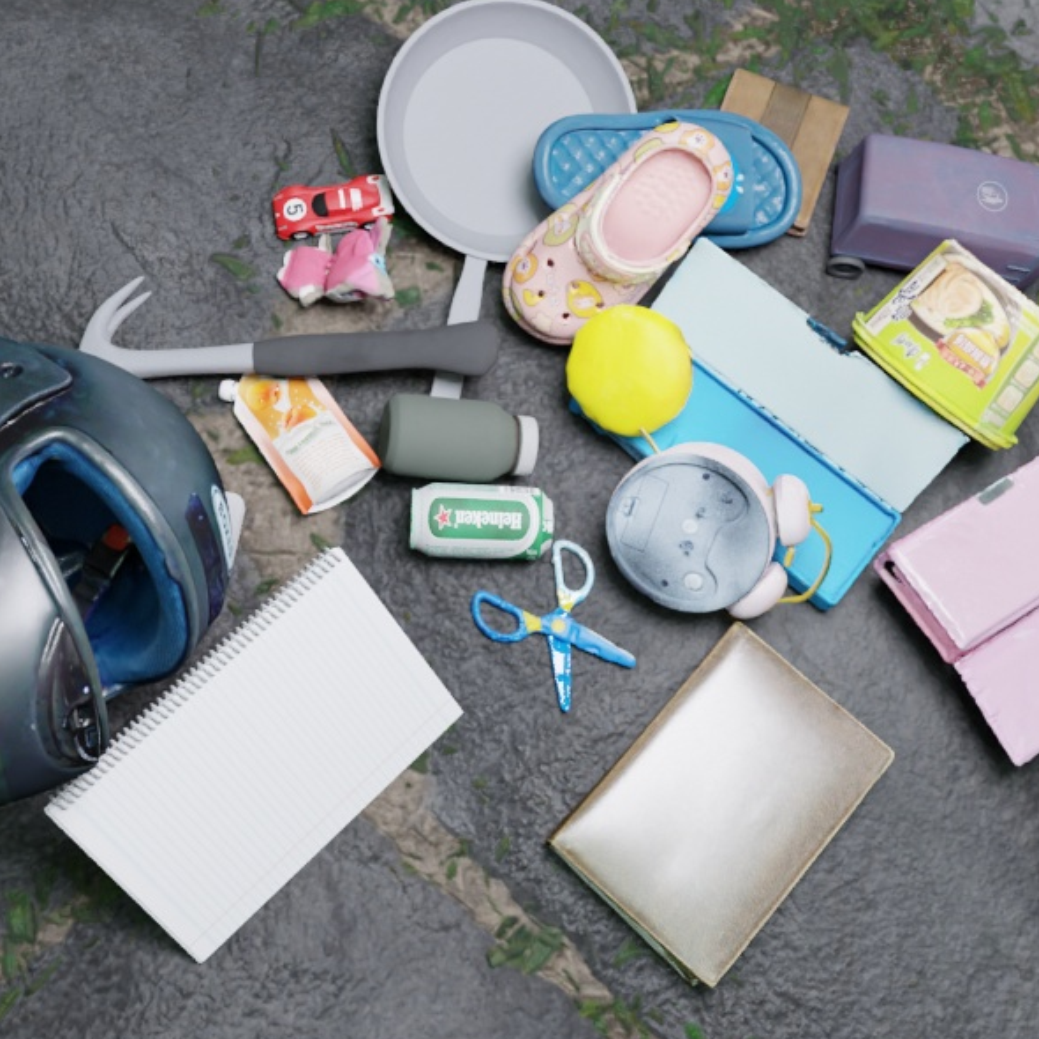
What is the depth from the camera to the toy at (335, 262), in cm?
121.9
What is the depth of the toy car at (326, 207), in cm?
124.3
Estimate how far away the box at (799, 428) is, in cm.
118.9
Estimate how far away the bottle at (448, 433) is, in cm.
116.8
